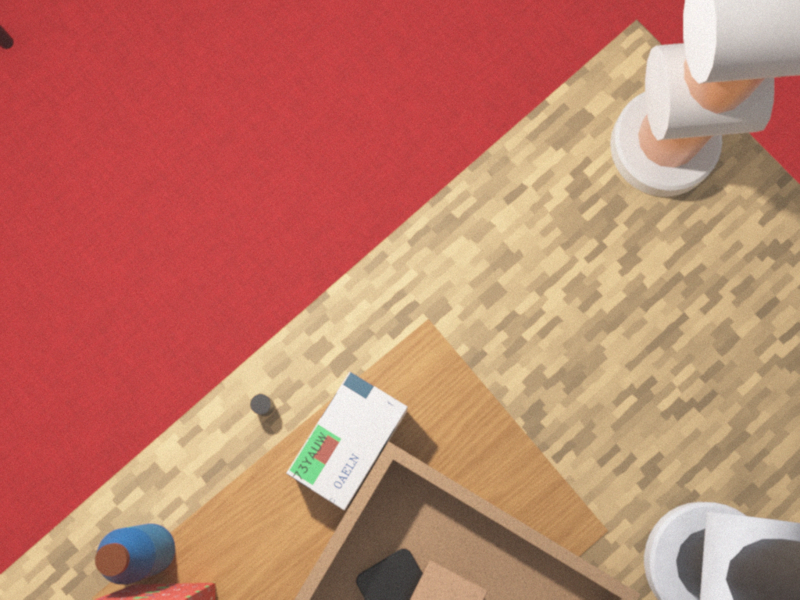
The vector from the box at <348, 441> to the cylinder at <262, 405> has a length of 10.9 cm.
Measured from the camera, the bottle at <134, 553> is 104.5 cm away.
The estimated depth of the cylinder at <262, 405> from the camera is 117.0 cm.
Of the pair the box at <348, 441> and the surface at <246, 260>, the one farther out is the surface at <246, 260>.
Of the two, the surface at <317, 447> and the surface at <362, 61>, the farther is the surface at <362, 61>.
